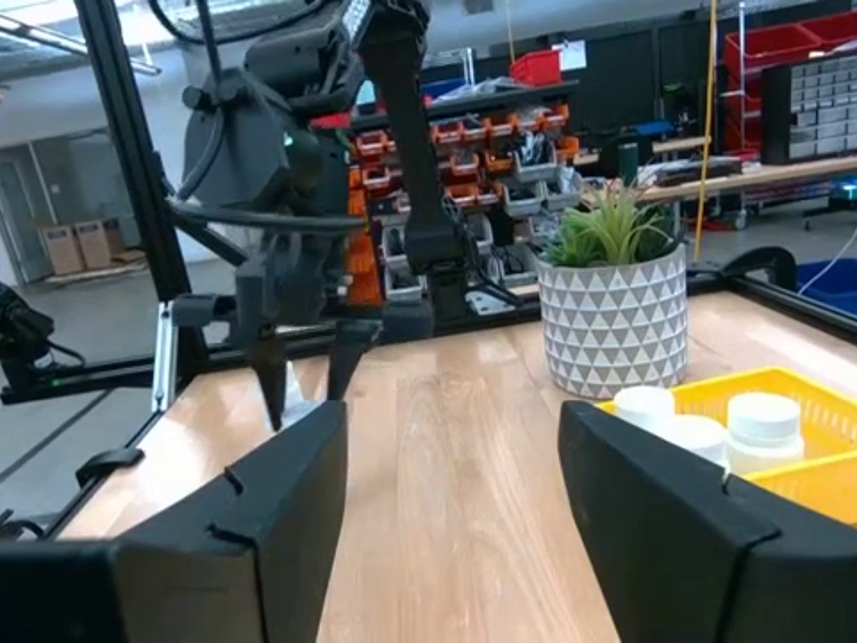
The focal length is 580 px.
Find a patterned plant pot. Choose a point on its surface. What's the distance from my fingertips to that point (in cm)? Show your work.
Where the fingertips would meet: pixel (454, 422), depth ≈ 10.9 cm
Patterned plant pot: pixel (613, 306), depth ≈ 49.7 cm
Forward = object depth - fingertip depth = 49.7 - 10.9 = 38.8 cm
Right of the fingertips ≈ 17.5 cm
Down from the fingertips ≈ -3.4 cm
Distance = √(forward² + right² + down²) = √(38.8² + 17.5² + (-3.4)²) = 42.7 cm
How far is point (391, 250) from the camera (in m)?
2.41
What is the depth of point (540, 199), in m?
2.11
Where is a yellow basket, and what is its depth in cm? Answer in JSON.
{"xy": [843, 481], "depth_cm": 31.0}
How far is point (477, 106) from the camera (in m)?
2.14
